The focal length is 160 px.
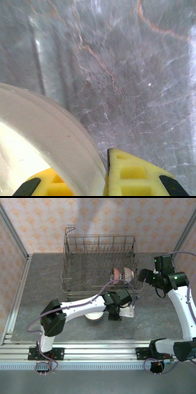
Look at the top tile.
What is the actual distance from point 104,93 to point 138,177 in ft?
0.37

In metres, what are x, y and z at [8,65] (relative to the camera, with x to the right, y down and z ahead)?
(-0.102, -0.037, 0.186)

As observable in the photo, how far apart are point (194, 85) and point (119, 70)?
0.08 m

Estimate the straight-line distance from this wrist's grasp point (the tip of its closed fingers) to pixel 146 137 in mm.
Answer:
94

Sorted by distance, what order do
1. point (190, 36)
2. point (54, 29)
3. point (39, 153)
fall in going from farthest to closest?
1. point (54, 29)
2. point (190, 36)
3. point (39, 153)

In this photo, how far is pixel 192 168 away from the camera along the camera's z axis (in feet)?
0.56

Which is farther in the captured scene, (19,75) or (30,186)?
(19,75)

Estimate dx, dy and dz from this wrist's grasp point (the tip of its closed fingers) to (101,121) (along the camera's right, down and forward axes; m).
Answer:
(0.001, -0.008, 0.085)

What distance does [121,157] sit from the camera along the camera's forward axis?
80 mm

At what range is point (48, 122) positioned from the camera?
6.1cm

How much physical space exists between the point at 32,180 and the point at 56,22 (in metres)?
0.15

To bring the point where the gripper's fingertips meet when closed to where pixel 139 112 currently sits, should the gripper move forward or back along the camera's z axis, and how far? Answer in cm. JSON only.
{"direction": "forward", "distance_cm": 7.6}

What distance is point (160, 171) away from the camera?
6.5 cm

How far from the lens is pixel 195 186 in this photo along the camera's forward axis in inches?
6.82

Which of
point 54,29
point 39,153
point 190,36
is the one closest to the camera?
point 39,153

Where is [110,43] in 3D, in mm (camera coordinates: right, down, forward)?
(13, -56, 163)

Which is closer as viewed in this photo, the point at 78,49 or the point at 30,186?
the point at 30,186

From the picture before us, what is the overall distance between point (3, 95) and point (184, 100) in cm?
15.9

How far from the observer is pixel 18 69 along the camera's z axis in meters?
0.18

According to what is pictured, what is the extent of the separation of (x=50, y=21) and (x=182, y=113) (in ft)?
0.55

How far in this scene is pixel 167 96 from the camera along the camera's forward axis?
163 millimetres

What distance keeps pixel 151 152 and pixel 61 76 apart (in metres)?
0.13

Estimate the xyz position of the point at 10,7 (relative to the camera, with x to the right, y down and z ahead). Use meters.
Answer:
(-0.094, -0.097, 0.174)

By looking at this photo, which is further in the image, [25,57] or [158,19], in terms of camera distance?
[25,57]

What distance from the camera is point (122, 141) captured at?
0.18 meters

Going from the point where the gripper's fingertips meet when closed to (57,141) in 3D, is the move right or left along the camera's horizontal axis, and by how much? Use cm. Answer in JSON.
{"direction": "left", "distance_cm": 1.8}

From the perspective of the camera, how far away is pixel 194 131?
0.16m
